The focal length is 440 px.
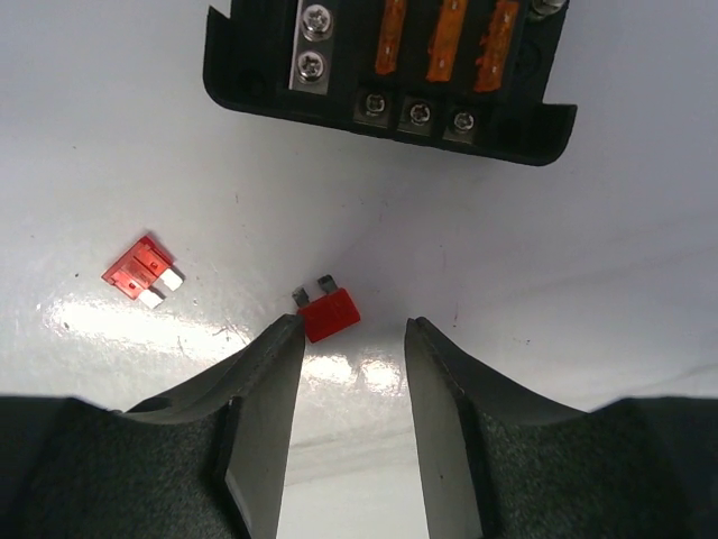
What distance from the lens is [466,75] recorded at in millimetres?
108

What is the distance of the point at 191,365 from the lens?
15.5cm

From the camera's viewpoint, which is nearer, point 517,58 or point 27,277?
point 517,58

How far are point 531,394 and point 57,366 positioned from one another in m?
0.154

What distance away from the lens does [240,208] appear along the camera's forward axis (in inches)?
5.50

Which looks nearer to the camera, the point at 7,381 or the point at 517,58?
the point at 517,58

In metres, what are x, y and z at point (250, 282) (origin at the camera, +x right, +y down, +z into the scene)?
(-0.037, 0.003, 0.147)

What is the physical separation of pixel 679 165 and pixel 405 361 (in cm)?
11.4

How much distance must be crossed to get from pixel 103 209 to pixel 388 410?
12.0 centimetres

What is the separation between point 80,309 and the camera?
14.6 cm

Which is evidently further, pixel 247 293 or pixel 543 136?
pixel 247 293

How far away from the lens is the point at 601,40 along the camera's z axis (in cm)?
13.3

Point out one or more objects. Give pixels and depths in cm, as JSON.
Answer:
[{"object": "loose red fuse", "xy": [331, 314], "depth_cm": 15.1}]

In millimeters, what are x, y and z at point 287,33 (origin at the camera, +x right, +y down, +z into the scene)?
(-18, -57, 105)

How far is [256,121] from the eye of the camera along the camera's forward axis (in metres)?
0.133

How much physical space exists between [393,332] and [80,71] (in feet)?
0.411

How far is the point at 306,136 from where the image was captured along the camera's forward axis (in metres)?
0.135

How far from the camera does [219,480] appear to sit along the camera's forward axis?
2.38 inches
